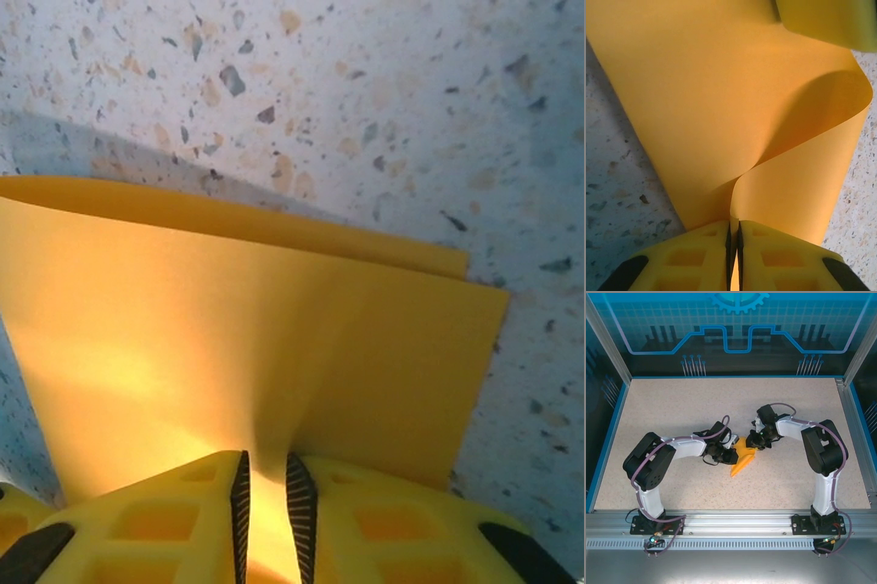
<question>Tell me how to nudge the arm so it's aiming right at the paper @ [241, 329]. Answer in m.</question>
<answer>0.006 m to the left / 0.030 m up</answer>
